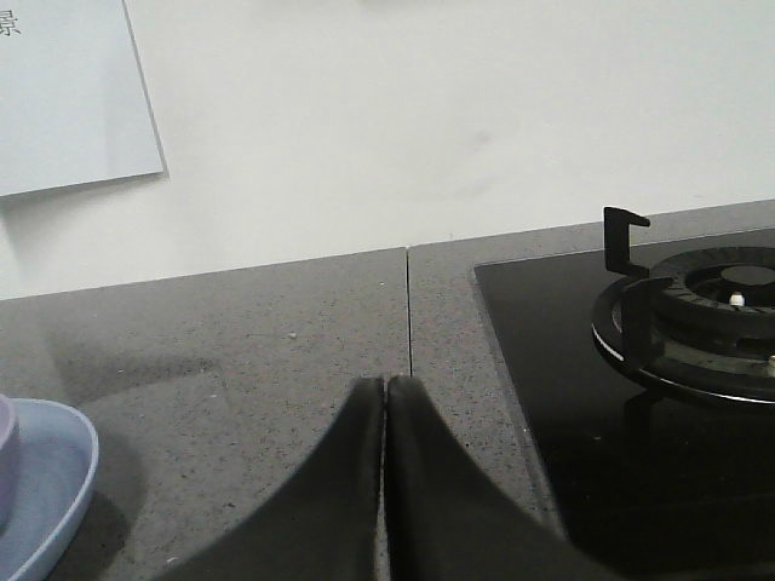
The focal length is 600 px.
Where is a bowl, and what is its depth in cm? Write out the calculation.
Pixel: (9, 418)
Endpoints: (10, 400), (10, 512)
Size in pixels = 512 - 400 = 112 px
True size ≈ 5.2 cm
Depth = focal length × true size / size in pixels = 600 × 5.2 / 112 = 27.9 cm
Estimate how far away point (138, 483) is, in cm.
31.8
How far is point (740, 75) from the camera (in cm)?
61.1
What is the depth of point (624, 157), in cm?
63.3
